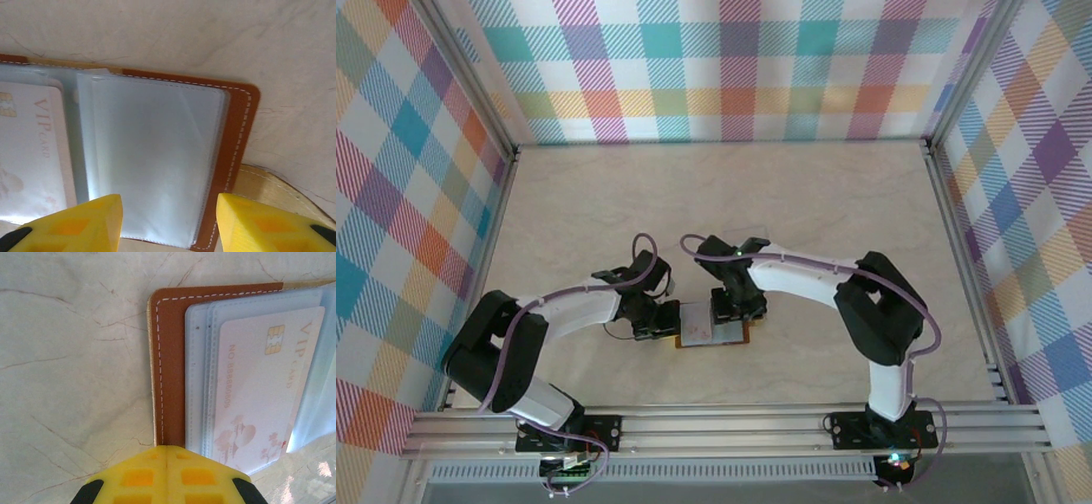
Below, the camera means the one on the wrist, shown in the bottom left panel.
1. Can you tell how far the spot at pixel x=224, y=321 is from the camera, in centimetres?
approx. 7.1 centimetres
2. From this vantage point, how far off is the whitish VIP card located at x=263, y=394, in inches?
approx. 3.6 inches
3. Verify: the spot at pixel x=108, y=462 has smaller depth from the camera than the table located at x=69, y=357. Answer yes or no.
no
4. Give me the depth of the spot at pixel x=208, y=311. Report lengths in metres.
approx. 0.069 metres
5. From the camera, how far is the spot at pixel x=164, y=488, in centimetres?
approx. 5.8 centimetres
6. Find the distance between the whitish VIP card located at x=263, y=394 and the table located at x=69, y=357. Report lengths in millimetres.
approx. 80 millimetres
